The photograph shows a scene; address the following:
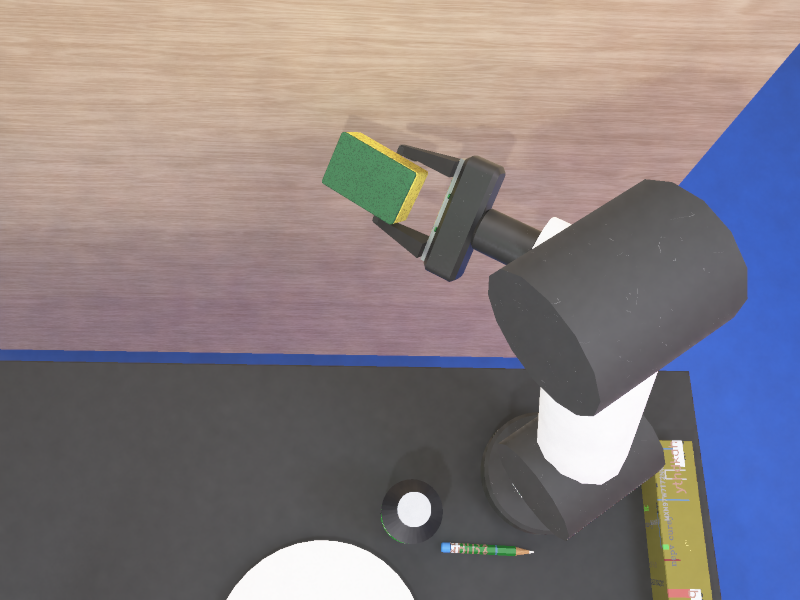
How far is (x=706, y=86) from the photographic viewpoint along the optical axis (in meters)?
0.665

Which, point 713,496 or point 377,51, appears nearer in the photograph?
point 377,51

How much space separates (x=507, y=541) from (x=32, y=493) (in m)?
0.517

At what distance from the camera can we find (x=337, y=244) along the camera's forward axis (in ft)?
3.379

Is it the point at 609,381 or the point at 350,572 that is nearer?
the point at 609,381

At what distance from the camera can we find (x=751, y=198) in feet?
6.022

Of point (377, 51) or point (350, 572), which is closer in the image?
point (377, 51)

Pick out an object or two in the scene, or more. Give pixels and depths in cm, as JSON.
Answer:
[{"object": "sponge", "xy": [374, 177], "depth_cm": 63.5}, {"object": "bottle", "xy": [411, 511], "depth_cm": 59.1}]

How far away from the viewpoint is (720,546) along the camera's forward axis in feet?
4.995

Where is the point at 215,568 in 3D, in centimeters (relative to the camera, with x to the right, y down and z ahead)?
(-19.4, 28.3, 69.8)

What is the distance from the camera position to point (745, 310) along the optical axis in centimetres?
172.2

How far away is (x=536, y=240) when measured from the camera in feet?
1.935

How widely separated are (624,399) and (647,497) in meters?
0.367

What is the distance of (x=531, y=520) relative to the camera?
69.1cm

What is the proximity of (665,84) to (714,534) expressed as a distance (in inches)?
48.86

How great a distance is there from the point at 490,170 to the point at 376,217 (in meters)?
0.127

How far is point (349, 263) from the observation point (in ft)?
3.611

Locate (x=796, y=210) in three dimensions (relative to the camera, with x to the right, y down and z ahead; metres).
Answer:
(1.093, -0.247, 1.827)
